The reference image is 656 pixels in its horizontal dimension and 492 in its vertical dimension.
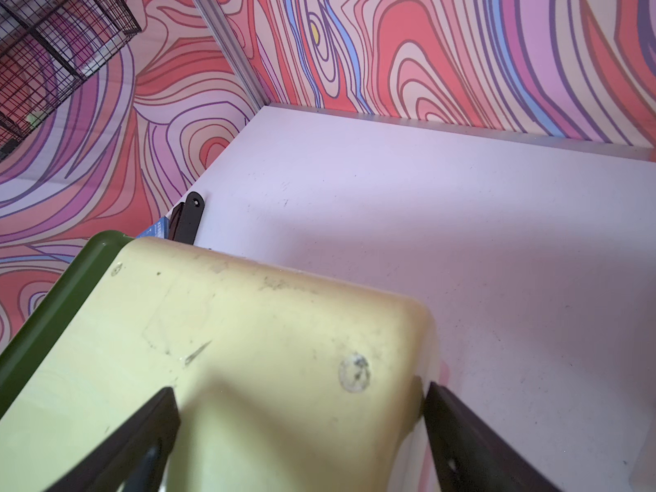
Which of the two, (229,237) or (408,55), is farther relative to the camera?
(229,237)

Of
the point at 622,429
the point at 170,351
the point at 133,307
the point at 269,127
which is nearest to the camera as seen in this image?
the point at 170,351

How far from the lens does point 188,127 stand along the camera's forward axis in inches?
25.95

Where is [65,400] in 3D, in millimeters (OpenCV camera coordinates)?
(-121, 66, 117)

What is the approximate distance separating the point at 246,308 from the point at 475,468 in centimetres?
8.2

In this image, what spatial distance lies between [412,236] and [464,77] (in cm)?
22.3

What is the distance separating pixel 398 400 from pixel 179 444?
0.239ft

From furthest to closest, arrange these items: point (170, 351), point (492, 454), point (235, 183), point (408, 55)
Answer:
point (235, 183), point (408, 55), point (170, 351), point (492, 454)

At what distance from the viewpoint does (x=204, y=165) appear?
0.721 m

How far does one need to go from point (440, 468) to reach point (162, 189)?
2.493 ft

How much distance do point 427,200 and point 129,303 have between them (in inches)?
14.13

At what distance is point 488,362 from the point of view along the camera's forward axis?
27.0 cm

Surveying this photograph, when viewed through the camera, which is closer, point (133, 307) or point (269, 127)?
point (133, 307)

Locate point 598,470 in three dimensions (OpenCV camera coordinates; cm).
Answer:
(19.4, 15.0, 21.6)

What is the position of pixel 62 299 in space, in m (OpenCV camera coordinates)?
(-0.261, 0.049, 0.250)

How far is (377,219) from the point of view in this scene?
0.402 m

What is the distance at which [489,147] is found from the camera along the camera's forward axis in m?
0.398

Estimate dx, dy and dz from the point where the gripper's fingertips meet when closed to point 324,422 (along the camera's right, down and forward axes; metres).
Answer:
(0.006, -0.004, -0.016)

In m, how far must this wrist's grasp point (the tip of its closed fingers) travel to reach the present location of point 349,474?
0.027

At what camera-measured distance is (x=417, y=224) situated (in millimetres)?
376

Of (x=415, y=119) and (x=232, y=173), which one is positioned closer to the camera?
(x=415, y=119)

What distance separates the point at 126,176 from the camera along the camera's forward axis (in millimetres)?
599

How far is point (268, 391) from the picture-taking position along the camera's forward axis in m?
0.087

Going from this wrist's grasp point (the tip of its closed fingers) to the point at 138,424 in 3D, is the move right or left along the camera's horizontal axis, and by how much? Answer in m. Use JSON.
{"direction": "left", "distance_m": 0.045}

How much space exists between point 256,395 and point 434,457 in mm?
61

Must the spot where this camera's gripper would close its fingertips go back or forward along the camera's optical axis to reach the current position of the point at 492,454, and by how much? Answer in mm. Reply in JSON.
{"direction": "back", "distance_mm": 27}

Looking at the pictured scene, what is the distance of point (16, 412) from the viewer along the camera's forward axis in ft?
0.422
